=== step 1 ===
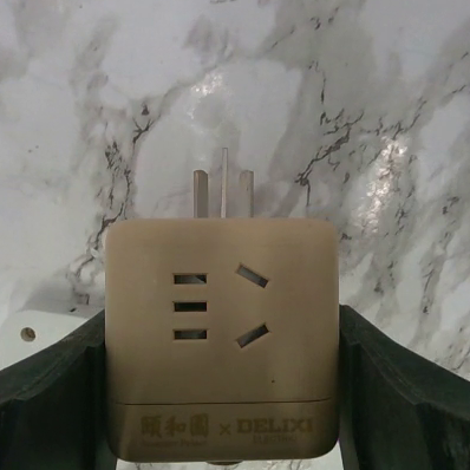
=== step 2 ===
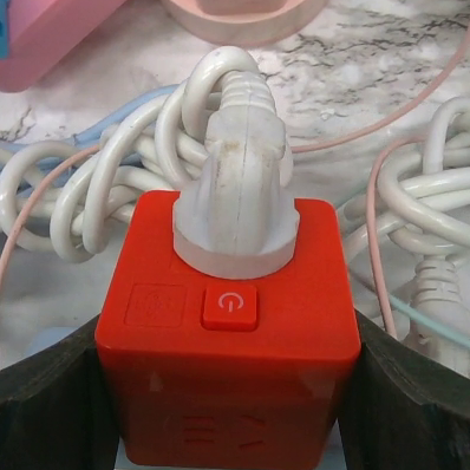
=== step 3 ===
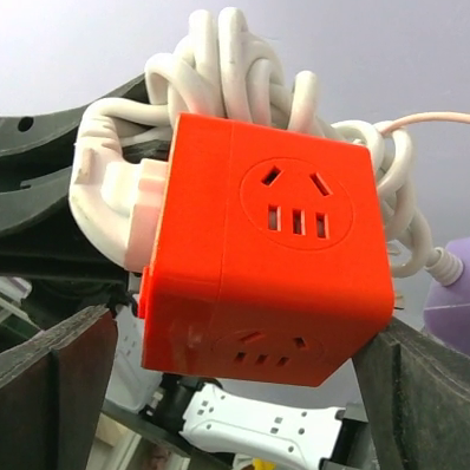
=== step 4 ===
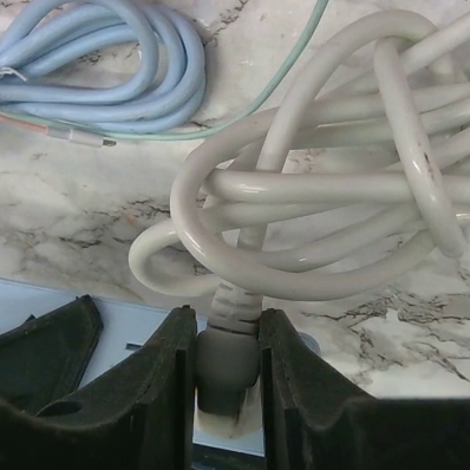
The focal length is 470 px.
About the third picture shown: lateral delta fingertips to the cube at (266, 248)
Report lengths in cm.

0.9 centimetres right.

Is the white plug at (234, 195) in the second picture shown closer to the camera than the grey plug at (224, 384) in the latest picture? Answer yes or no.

Yes.

